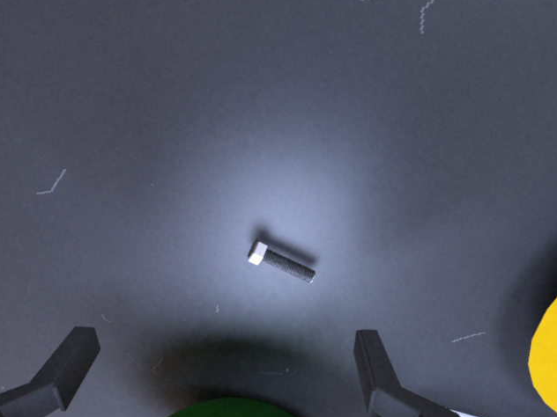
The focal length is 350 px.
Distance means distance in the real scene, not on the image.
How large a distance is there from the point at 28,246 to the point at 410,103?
186mm

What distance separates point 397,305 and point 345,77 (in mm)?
112

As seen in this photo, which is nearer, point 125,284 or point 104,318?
point 125,284

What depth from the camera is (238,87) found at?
0.112 m

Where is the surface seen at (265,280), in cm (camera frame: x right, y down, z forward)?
(-0.6, 3.4, 16.9)

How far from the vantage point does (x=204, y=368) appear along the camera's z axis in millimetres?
232

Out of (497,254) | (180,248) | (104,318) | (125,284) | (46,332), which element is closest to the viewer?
(497,254)

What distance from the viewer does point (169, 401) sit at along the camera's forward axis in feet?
0.898

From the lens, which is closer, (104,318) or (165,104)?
(165,104)

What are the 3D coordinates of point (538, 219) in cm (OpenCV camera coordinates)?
(9.4, 0.4, 12.8)

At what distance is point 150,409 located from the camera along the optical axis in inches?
11.38

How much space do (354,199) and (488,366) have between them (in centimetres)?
13.4

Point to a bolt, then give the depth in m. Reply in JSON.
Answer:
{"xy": [278, 260], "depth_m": 0.150}

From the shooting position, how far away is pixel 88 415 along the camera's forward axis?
0.317 meters

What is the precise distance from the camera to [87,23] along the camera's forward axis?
0.348 ft

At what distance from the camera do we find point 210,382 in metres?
0.244

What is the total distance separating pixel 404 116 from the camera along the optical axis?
11.1 cm

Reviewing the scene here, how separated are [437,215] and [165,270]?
12.6cm
